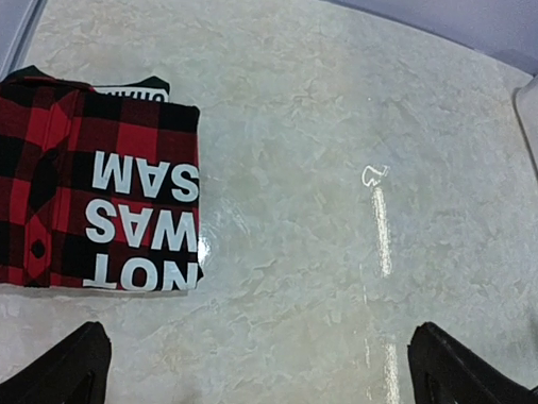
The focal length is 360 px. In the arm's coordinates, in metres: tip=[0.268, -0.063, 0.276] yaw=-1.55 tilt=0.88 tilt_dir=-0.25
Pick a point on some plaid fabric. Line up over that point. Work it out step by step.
Plaid fabric: at (63, 184)
Spot straight below the gripper: (176, 317)
Error right in the picture ≈ -0.113 m
Error up in the picture ≈ 0.104 m
Picture right, in the arm's axes = (cos(yaw), sin(yaw)) = (cos(-1.55), sin(-1.55)) = (0.021, -1.000)
Picture up, in the arm's axes = (-sin(yaw), cos(yaw)) = (1.000, 0.021)
Move = error right · picture right + error up · picture up = -0.113 · (0.021, -1.000) + 0.104 · (1.000, 0.021) = (0.102, 0.115) m
New position = tip + move = (0.268, -0.063) + (0.102, 0.115) = (0.370, 0.052) m
Distance to move = √(0.102² + 0.115²) = 0.154 m
Lined up before the move (within 0.02 m)? 0.154 ≥ 0.02, so no
